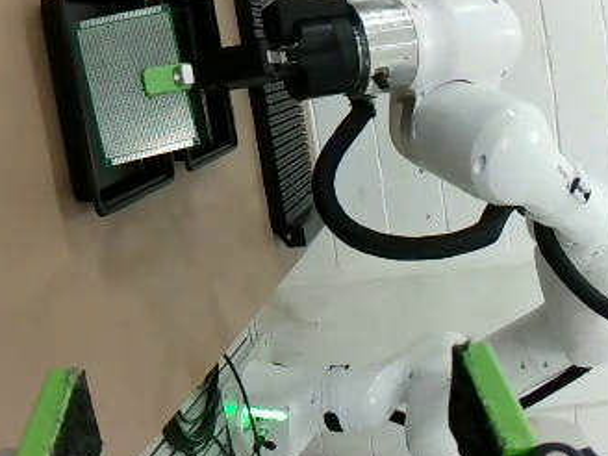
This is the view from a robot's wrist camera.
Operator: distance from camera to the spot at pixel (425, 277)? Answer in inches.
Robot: 84 inches.
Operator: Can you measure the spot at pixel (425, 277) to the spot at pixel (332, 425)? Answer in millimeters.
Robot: 1091 millimeters.
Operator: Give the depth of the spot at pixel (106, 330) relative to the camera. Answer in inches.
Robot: 22 inches.
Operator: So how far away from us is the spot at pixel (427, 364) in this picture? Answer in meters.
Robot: 1.10 meters.
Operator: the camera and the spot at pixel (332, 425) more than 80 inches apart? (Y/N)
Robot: N.
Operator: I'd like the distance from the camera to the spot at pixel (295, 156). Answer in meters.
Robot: 1.02 meters.
